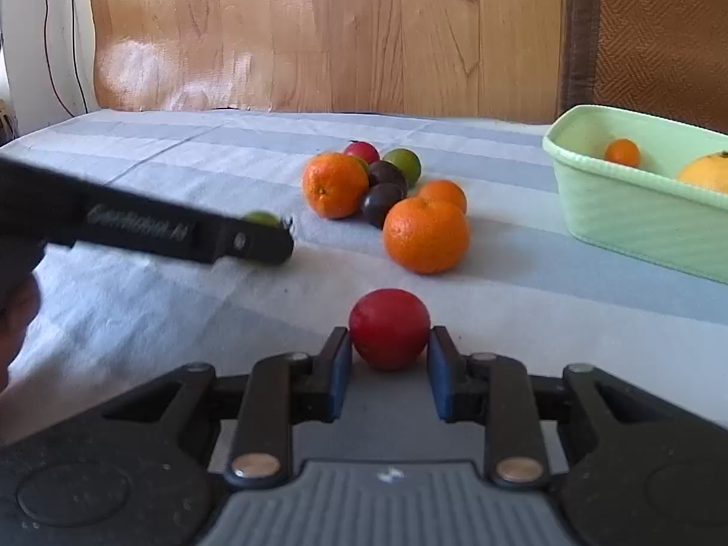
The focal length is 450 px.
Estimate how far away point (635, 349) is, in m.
0.164
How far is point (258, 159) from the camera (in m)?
0.367
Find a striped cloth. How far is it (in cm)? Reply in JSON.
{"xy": [158, 327], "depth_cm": 18.2}
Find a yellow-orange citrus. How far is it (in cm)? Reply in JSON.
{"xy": [721, 177], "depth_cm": 19.3}
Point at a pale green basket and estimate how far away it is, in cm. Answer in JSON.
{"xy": [667, 231], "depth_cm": 19.9}
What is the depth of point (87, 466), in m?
0.046
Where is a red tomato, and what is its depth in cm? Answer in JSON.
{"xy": [390, 329], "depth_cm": 13.5}
